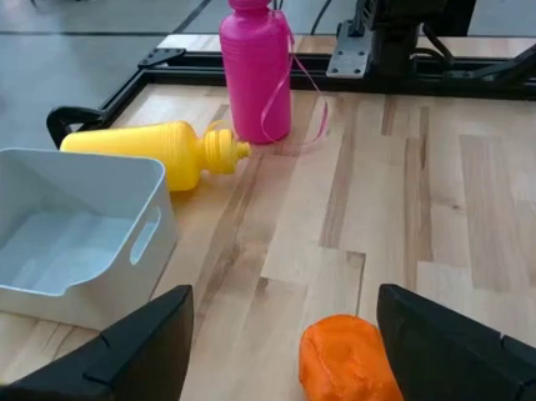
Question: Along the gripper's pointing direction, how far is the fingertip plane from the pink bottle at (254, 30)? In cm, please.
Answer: The pink bottle at (254, 30): 34.3 cm.

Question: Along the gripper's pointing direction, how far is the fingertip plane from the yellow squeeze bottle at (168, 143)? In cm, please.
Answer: The yellow squeeze bottle at (168, 143): 31.4 cm.

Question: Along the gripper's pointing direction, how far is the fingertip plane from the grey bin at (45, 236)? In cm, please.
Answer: The grey bin at (45, 236): 29.1 cm.

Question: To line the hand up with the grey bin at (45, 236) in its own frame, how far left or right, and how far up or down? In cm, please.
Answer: Aligning the claw with the grey bin at (45, 236) in the gripper's frame takes 22.3 cm to the left and 9.4 cm down.

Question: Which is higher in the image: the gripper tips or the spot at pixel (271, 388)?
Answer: In the image, the gripper tips appear higher than the spot at pixel (271, 388).

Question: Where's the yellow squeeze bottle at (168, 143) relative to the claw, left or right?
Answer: Left.

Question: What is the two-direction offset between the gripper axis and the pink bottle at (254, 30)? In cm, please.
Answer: It's 0.8 cm to the left and 10.4 cm up.

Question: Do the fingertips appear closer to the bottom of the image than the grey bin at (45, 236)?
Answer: Yes.

